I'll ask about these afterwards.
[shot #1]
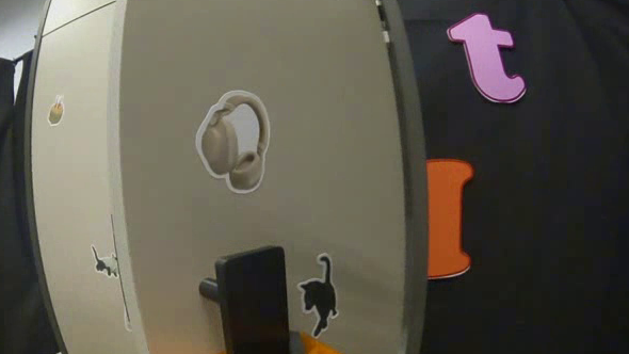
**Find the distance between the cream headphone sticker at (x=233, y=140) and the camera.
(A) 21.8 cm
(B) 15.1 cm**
(B) 15.1 cm

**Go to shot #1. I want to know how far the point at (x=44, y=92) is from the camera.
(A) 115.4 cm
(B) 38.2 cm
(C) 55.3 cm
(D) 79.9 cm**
(B) 38.2 cm

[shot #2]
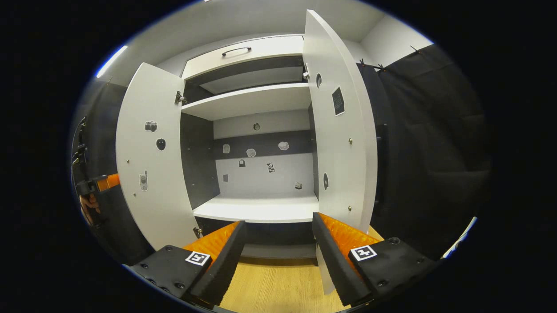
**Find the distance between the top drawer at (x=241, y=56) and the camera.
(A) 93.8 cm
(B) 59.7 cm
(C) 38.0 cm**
(C) 38.0 cm

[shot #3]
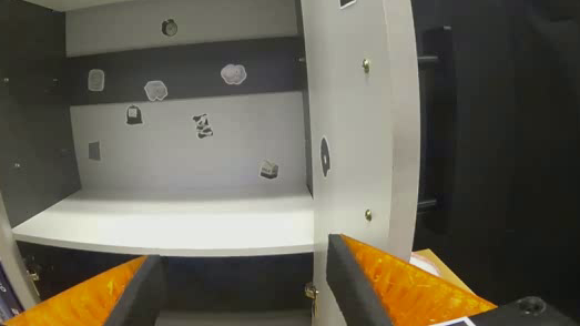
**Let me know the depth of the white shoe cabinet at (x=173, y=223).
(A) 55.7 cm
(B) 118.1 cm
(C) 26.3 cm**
(A) 55.7 cm

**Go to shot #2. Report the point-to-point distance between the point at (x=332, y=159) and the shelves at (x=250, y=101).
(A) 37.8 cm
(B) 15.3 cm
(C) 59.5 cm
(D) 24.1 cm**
(A) 37.8 cm

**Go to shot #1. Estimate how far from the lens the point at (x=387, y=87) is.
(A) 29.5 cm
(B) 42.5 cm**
(A) 29.5 cm

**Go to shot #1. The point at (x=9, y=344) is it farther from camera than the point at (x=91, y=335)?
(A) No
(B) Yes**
(B) Yes

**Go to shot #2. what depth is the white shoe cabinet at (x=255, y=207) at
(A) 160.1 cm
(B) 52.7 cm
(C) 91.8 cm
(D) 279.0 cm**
(B) 52.7 cm

